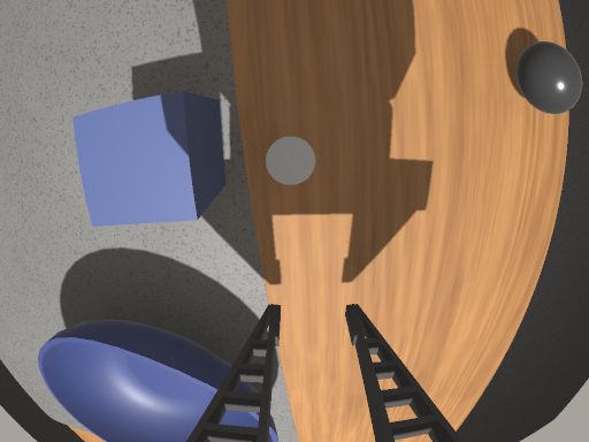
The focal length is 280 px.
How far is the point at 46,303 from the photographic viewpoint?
140 millimetres

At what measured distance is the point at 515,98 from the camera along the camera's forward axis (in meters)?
0.106

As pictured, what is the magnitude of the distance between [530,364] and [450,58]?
8.358 ft

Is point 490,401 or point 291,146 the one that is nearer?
point 291,146

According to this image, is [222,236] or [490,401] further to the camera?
[490,401]

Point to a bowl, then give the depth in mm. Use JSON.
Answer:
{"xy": [136, 386], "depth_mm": 162}

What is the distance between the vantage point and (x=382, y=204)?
0.408ft

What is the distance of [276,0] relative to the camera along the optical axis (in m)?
0.091

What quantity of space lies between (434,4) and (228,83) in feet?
0.337

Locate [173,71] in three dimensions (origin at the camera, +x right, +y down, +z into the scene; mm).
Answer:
(-51, -63, 99)

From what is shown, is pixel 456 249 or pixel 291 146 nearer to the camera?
pixel 291 146

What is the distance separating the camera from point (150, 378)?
0.520ft

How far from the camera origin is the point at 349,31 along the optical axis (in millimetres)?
97

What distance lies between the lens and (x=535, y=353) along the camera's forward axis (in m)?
1.389

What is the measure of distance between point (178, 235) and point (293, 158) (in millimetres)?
65

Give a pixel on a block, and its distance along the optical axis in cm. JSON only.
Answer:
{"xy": [151, 159], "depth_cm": 7.0}

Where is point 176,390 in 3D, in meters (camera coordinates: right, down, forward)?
(-0.085, 0.122, 0.163)

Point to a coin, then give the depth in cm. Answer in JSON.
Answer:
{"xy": [290, 160], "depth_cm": 11.4}

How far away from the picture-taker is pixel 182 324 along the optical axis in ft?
0.474

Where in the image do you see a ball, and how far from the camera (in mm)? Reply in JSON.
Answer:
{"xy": [549, 77], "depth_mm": 75}

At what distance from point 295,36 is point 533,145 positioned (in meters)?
0.142
